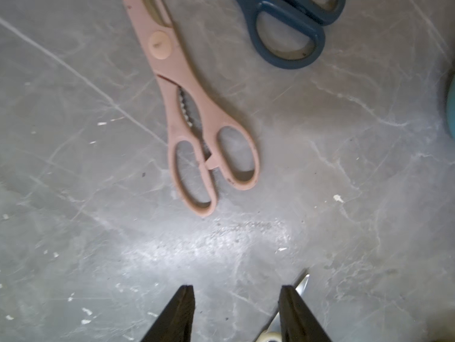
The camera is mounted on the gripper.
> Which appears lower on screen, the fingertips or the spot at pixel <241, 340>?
the spot at pixel <241, 340>
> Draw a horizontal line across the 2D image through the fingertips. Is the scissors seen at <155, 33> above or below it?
above
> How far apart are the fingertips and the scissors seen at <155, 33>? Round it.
17 centimetres
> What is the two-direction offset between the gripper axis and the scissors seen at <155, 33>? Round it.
left 6 centimetres, up 11 centimetres
